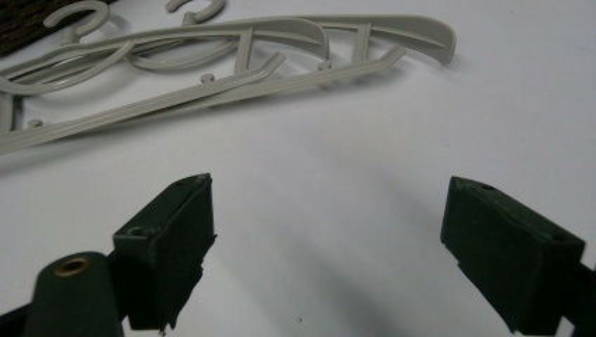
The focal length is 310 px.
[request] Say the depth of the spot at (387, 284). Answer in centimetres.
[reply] Its depth is about 15.1cm.
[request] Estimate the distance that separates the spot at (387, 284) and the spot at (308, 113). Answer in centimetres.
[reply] Around 12.3cm, point to point.
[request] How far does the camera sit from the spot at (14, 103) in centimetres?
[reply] The depth is 25.2cm.
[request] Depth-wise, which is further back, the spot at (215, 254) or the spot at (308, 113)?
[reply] I'd go with the spot at (308, 113).
